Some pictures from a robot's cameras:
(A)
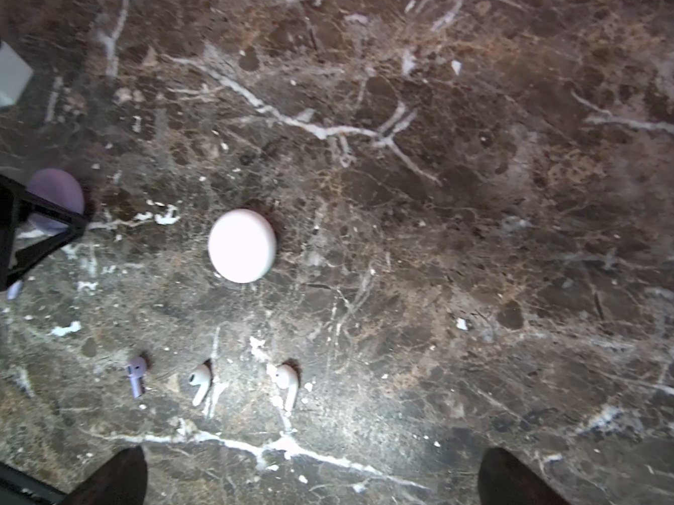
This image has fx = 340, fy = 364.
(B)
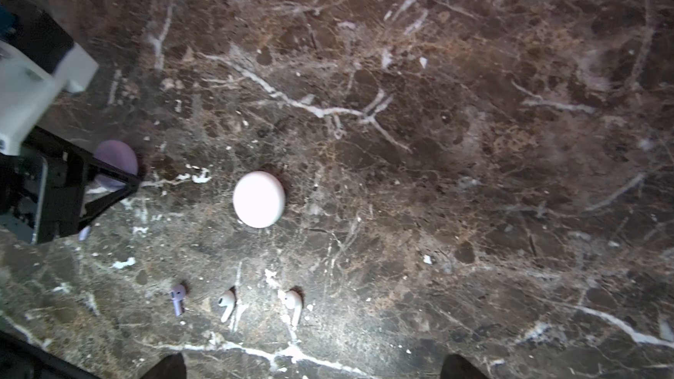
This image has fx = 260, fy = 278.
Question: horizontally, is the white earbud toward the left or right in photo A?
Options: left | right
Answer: left

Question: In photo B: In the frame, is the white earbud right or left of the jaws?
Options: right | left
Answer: left

